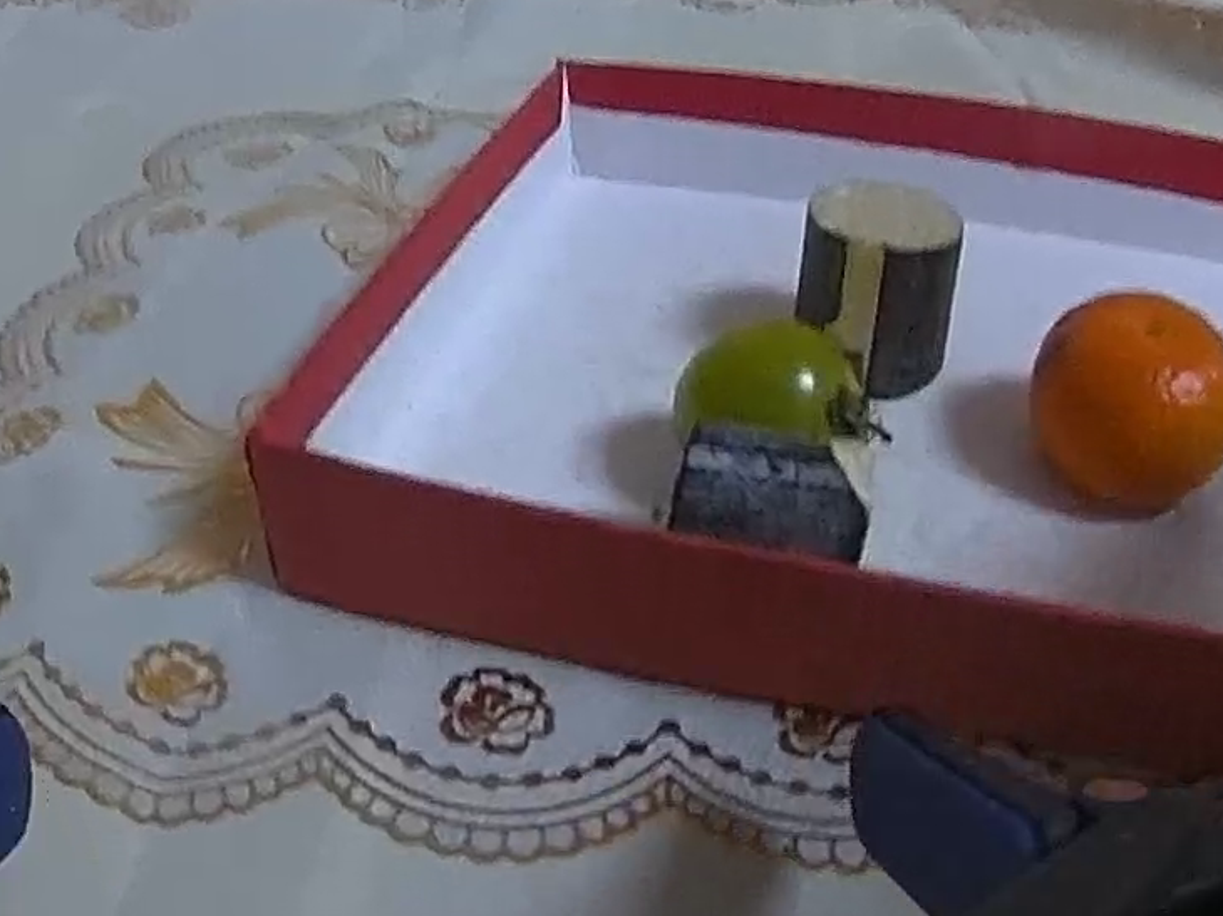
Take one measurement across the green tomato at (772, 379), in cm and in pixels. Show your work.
True span: about 3.0 cm
Edges: (684, 372), (858, 387)
Apparent span = sqrt((858 - 684)^2 + (387 - 372)^2) = 175 px
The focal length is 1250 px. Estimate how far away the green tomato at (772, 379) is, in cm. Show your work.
Depth = focal length * true span / apparent span = 1250 * 3.0 / 175 = 21.4 cm
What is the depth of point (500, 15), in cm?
47.5
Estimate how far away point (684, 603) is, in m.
0.179
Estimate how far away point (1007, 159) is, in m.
0.301
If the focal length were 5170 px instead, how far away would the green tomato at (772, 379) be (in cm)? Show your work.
Depth = focal length * true span / apparent span = 5170 * 3.0 / 175 = 88.6 cm
